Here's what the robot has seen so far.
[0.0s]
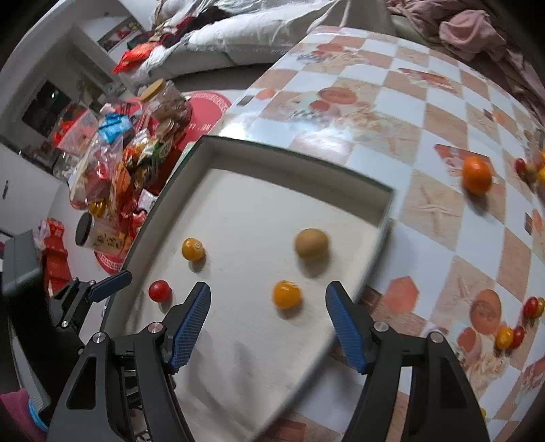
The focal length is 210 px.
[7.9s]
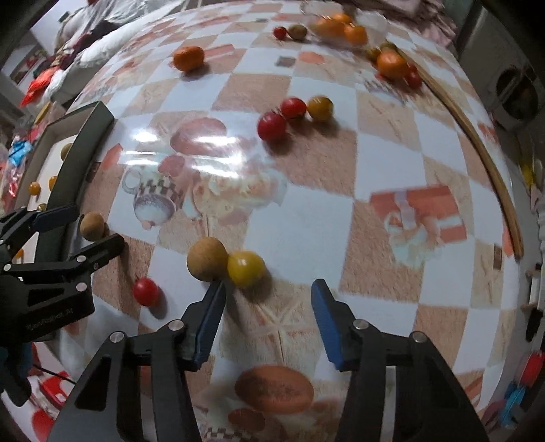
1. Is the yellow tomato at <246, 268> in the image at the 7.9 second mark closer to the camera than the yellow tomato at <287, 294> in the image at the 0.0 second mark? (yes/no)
Yes
